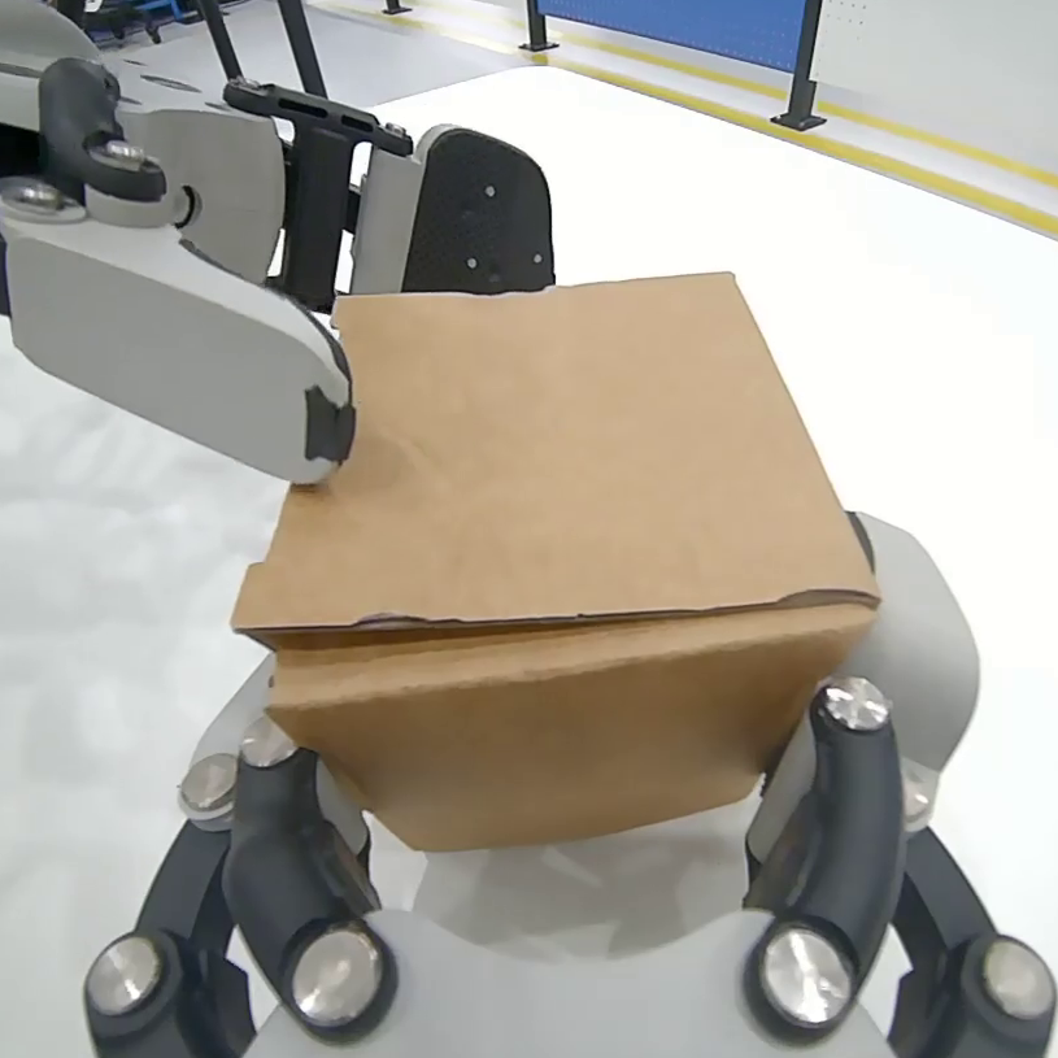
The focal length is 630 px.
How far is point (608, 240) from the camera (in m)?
0.312
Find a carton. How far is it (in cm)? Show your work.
Location: (580, 577)
Endpoints: (245, 583), (857, 545)
Span in the image = √((857 − 245)² + (583 − 545)²) = 613 px
Real span ≈ 8.4 cm
Depth = focal length × real span / span in the image = 630 × 8.4 / 613 = 8.6 cm
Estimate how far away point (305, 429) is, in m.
0.082
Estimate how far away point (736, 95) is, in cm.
203.8
